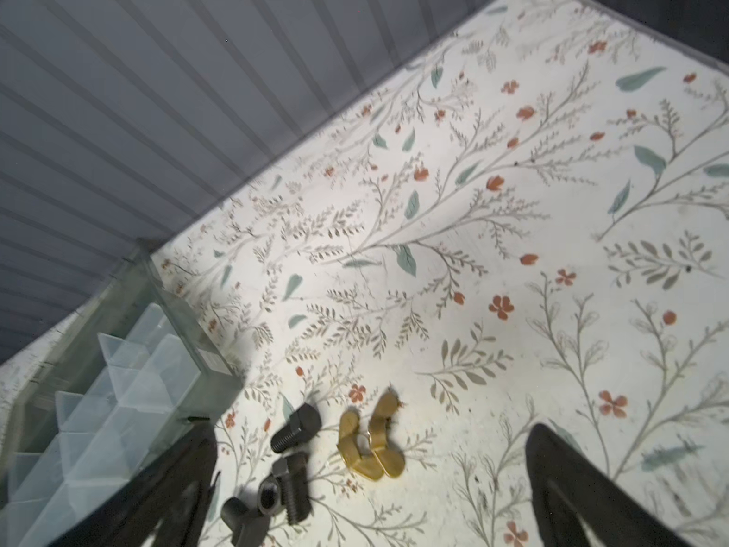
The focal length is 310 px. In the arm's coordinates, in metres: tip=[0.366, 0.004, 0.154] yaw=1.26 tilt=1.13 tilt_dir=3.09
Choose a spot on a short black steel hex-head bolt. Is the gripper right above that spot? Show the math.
Short black steel hex-head bolt: pixel (302, 426)
Where the gripper would land: (475, 469)
Offset right in the picture ≈ -0.121 m
Offset up in the picture ≈ 0.026 m
Picture right, in the arm's axes = (cos(yaw), sin(yaw)) = (cos(1.26), sin(1.26)) = (0.306, 0.952)
Picture up, in the arm's axes = (-sin(yaw), cos(yaw)) = (-0.952, 0.306)
Move = offset right × picture right + offset up × picture up = -0.121 × (0.306, 0.952) + 0.026 × (-0.952, 0.306) = (-0.062, -0.107) m
Goal = tip + move = (0.366, 0.004) + (-0.062, -0.107) = (0.304, -0.103) m
Length of the move = √((-0.062)² + (-0.107)²) = 0.124 m
Lined up (within 0.02 m)? 0.124 ≥ 0.02, so no
